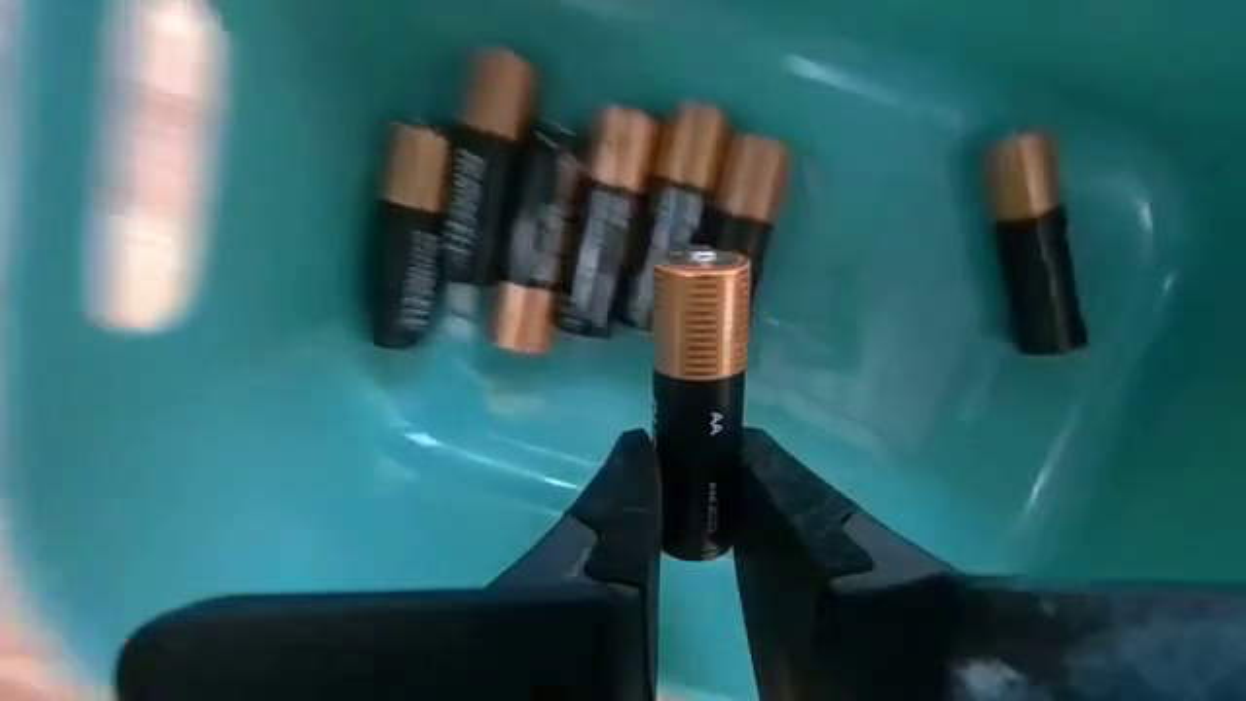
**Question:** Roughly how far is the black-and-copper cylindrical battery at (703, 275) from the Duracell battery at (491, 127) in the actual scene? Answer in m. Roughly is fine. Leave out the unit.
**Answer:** 0.07

